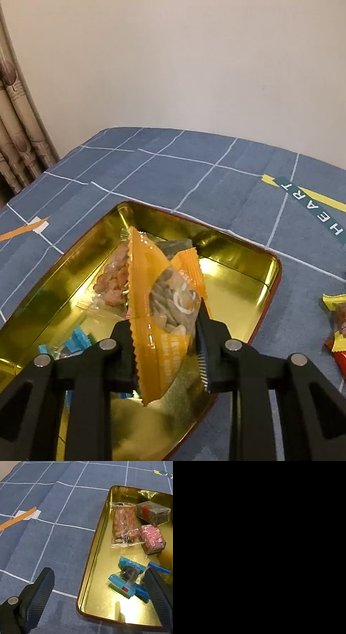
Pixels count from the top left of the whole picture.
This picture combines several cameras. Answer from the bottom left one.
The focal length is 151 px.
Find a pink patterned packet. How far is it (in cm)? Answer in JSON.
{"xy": [152, 539], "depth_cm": 23.9}
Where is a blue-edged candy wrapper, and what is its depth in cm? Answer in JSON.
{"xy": [127, 579], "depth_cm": 20.3}
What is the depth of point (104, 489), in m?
0.360
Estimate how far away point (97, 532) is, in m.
0.225
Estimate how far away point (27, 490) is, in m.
0.373
